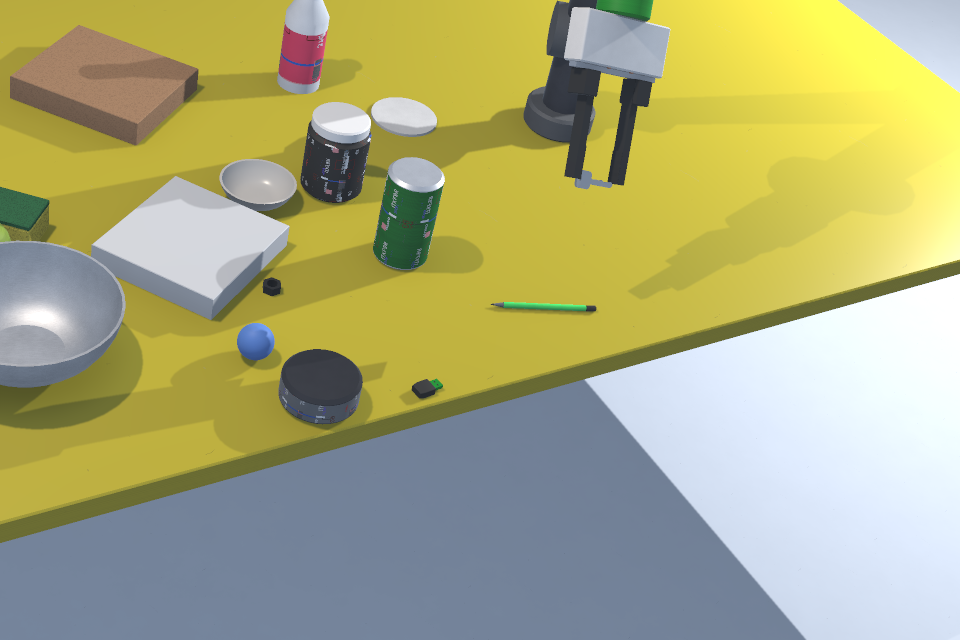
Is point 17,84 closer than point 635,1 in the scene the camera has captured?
No

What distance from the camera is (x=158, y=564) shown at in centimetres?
214.3

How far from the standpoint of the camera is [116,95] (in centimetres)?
182.7

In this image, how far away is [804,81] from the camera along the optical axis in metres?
2.303

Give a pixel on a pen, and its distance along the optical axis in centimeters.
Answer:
(546,306), 172.3 centimeters

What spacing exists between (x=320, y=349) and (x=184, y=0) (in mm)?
793

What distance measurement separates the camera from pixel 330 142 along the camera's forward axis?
1.746 meters

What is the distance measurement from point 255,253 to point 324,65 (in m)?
0.489

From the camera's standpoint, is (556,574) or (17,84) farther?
(556,574)

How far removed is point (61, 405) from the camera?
145.3 centimetres

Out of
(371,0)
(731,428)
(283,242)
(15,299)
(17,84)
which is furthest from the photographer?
(731,428)

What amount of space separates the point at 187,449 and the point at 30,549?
793 millimetres

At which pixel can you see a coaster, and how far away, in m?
(403, 117), 1.978 m

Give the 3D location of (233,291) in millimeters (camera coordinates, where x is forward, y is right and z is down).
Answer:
(1620, -274, -32)

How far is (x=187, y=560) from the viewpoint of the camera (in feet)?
7.083

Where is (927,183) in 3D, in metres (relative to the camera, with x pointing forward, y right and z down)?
(2.137, 0.655, -0.200)

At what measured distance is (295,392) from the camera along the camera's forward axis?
58.53 inches

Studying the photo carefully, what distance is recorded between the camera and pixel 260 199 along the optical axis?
177.3cm

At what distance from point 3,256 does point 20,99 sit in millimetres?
383
